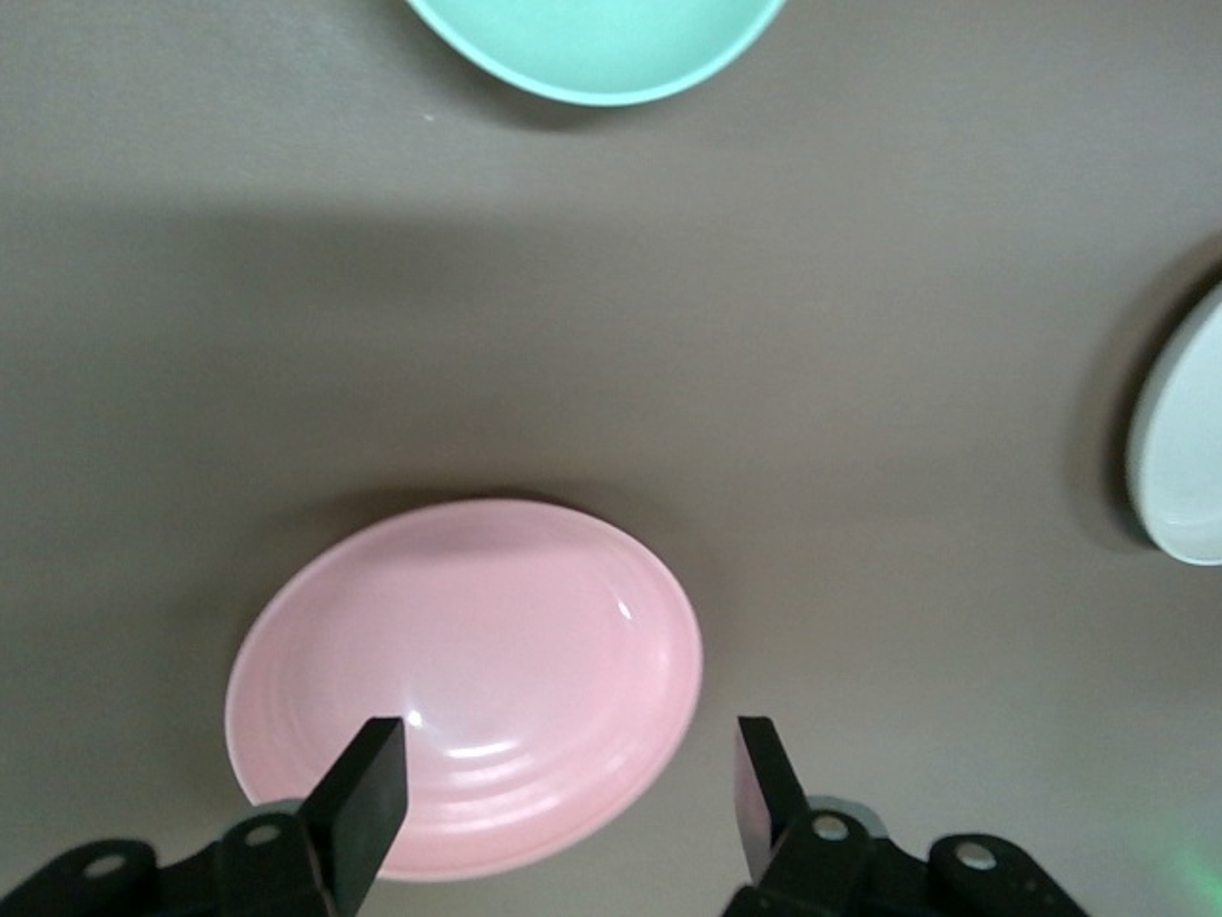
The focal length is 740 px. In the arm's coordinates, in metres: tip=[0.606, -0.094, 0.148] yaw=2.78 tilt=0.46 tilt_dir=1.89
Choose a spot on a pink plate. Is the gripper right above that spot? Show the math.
Pink plate: at (524, 631)
Where the gripper would land: (475, 465)
Offset right in the image: about 0.013 m
Offset up in the image: about -0.082 m
Image right, in the arm's axes = (cos(yaw), sin(yaw)) = (cos(2.78), sin(2.78)) = (-0.935, 0.354)
Image up, in the arm's axes = (-sin(yaw), cos(yaw)) = (-0.354, -0.935)
Move = offset right * image right + offset up * image up = 0.013 * (-0.935, 0.354) + (-0.082) * (-0.354, -0.935) = (0.017, 0.081) m
Goal = tip + move = (0.606, -0.094) + (0.017, 0.081) = (0.623, -0.013) m
Distance to move = sqrt(0.017^2 + 0.081^2) = 0.083 m
Lined up (within 0.02 m)? 0.083 >= 0.02, so no
